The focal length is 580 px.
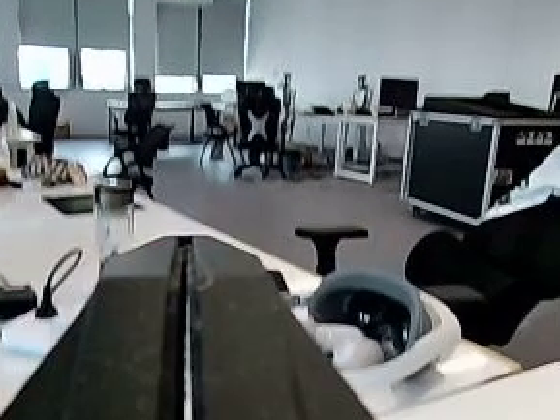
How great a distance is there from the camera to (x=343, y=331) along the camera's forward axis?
2.503 ft

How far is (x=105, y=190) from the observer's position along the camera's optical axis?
2.911ft

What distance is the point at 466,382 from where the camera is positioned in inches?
28.84

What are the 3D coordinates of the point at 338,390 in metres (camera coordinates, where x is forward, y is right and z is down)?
(0.066, 0.006, 0.020)

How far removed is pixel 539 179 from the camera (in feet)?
6.103

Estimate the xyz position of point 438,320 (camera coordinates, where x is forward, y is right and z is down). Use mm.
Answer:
(730, 182, 130)

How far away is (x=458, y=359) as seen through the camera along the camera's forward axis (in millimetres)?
792

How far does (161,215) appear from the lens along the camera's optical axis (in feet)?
4.997

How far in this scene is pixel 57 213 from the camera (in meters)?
1.481

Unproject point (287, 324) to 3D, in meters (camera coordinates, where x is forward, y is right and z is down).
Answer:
(0.073, 0.001, 0.014)

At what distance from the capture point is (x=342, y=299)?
0.811 m

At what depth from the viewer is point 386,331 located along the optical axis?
30.22 inches
